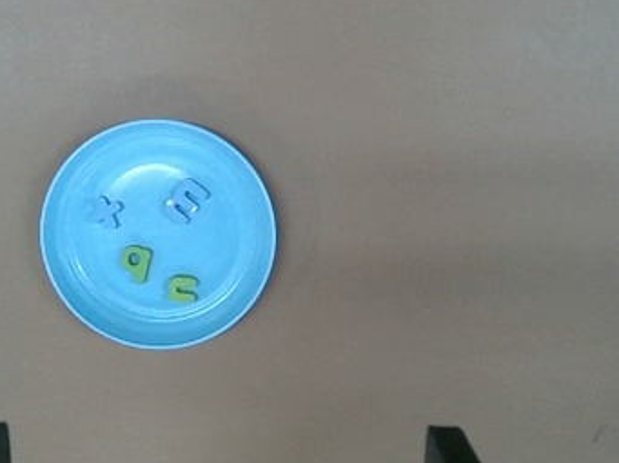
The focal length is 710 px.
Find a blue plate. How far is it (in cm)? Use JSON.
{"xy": [157, 211], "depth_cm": 61.4}
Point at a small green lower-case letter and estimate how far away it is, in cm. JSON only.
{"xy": [137, 256], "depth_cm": 61.6}
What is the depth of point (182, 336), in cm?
61.5
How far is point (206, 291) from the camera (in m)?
0.626
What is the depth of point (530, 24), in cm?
60.7
